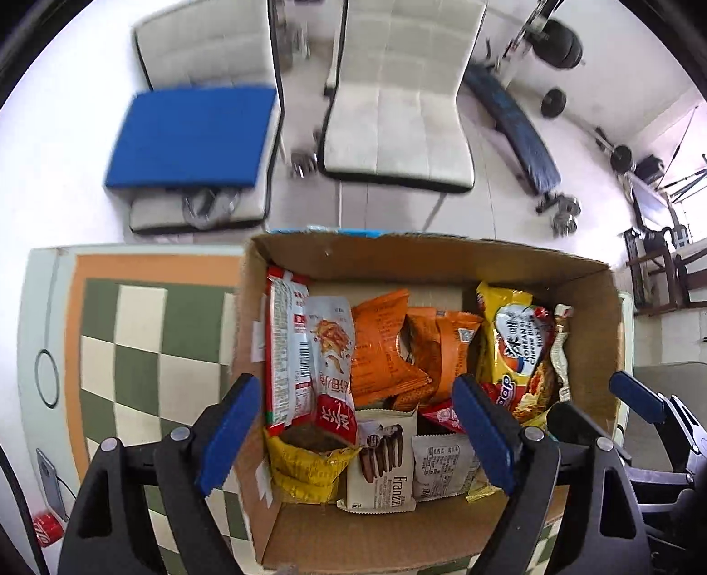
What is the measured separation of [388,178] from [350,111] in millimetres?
258

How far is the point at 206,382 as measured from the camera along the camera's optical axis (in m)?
0.25

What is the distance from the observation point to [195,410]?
0.24 m

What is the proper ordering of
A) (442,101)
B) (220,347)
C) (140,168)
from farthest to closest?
(442,101) > (140,168) > (220,347)

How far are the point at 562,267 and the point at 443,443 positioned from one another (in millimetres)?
200

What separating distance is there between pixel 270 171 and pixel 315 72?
1.17m

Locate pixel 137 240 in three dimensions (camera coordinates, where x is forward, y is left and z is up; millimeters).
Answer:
(598, 600, 138)

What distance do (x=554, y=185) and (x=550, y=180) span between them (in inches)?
1.61

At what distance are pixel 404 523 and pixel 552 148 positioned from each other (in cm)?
208.6

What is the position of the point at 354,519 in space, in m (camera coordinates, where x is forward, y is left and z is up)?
(0.199, 0.000, -0.222)

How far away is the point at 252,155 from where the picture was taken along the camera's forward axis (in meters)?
0.57

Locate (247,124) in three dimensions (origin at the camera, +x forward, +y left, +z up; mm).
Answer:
(564, 257, 401)

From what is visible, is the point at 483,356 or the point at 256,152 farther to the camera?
the point at 256,152

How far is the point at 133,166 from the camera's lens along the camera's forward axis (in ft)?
1.58

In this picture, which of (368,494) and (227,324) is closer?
(368,494)

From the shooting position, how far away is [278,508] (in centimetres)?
20.1

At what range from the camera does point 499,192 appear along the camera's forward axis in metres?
1.19

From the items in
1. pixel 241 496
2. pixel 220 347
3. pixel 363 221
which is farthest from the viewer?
pixel 363 221

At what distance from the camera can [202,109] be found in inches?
20.55

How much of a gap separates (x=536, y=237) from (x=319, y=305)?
1.35 metres

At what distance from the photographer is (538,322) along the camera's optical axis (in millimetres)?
248

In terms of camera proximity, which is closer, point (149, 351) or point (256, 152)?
point (149, 351)

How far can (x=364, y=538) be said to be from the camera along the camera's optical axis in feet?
0.55
